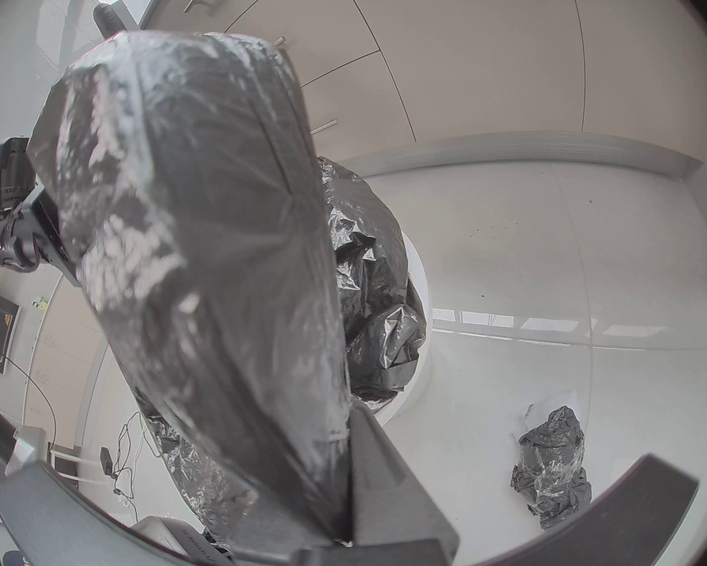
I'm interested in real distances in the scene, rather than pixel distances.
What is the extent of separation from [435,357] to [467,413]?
99mm

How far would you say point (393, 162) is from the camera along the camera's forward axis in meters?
0.593

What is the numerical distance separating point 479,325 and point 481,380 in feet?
0.281

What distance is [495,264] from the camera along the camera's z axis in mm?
362

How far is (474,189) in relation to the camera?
0.464 m

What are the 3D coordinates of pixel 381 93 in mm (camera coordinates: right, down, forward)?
(65, -396, 379)

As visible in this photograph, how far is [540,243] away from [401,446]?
0.421 m

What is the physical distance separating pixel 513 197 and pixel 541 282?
0.694 feet

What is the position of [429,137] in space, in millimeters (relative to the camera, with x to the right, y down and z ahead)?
(176, -330, 438)

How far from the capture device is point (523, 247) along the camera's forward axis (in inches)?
13.82

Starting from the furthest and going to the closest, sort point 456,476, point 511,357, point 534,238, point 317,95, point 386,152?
point 386,152, point 317,95, point 534,238, point 511,357, point 456,476

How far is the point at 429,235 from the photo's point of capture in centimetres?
45.8

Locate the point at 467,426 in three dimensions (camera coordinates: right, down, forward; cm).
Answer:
(16.5, 20.2, 26.2)

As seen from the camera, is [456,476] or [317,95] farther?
[317,95]

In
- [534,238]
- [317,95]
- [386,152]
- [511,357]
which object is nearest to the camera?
[511,357]

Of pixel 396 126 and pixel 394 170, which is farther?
pixel 394 170

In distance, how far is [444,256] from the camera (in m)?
0.417

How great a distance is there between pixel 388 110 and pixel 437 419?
591 mm

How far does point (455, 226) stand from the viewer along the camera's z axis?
44.0cm

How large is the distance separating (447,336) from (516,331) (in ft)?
0.364

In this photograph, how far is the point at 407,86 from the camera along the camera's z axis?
0.349 m

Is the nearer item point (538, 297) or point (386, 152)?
point (538, 297)

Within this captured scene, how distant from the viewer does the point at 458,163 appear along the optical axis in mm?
529
